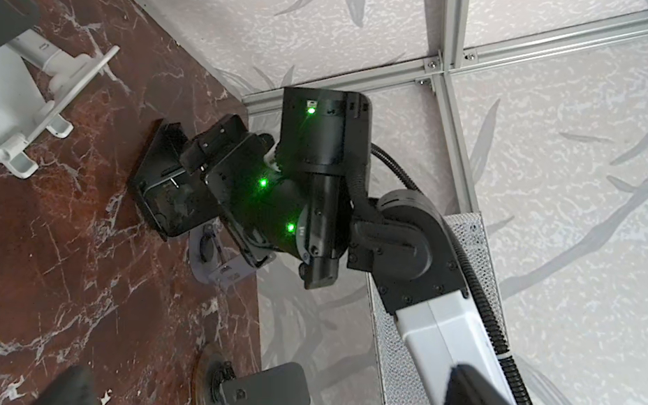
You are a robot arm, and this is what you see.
Along the camera's viewing axis, the spot at 172,128 is 547 millimetres out.
Along the camera's viewing axis, the spot at 386,226 is 332 millimetres out.
Along the camera's viewing axis, the spot at 215,284 is 666 millimetres out.
Along the camera's viewing axis, the spot at 621,234 is 789 millimetres out.
Along the camera's viewing axis, the spot at 230,3 is 621 millimetres out.
Along the camera's viewing axis, the spot at 397,390 is 707 millimetres out.
The camera is separated from the spot at 241,200 by 413 millimetres.
